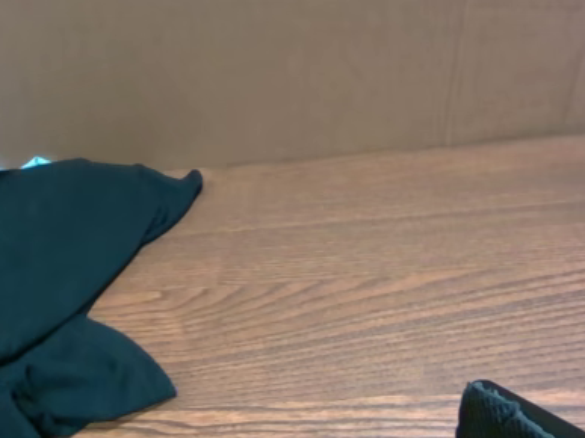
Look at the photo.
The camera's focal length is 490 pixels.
How far is the spot at (331, 333) from where the picture was taken? Report lengths in centimetres.

35.2

closest to cam between the spot at (427, 387) and the spot at (173, 142)?

spot at (427, 387)

What's the z-distance of the spot at (150, 15) from the camera? Report lengths in centimetres.

50.9

